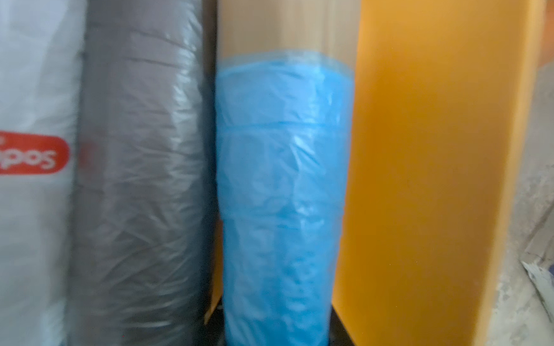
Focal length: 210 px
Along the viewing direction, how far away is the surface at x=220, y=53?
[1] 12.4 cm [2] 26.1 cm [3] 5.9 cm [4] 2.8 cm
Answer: 3
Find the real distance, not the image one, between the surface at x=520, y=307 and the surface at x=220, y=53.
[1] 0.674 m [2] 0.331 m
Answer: 2
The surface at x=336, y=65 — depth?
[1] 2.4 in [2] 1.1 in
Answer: 1
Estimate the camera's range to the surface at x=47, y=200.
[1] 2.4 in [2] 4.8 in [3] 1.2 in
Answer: 1
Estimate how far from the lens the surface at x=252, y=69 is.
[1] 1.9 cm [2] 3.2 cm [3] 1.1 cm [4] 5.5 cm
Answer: 4
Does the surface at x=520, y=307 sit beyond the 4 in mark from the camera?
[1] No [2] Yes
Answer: 2
